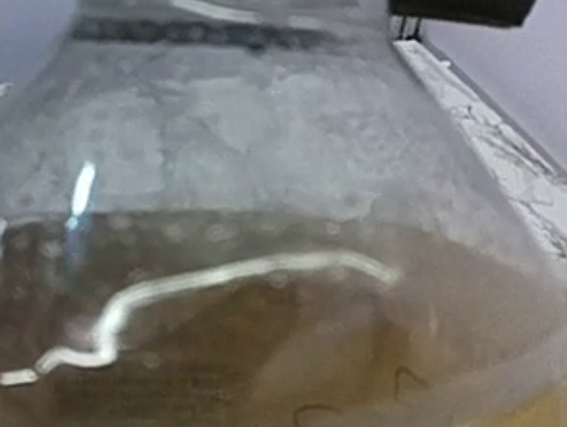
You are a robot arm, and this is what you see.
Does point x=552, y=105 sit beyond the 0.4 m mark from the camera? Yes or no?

Yes.

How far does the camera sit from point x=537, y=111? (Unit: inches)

About 28.0 in.

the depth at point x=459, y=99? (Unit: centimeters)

About 73.3 cm.

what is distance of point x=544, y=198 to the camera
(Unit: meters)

About 0.619 m.

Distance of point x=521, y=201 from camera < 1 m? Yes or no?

Yes.

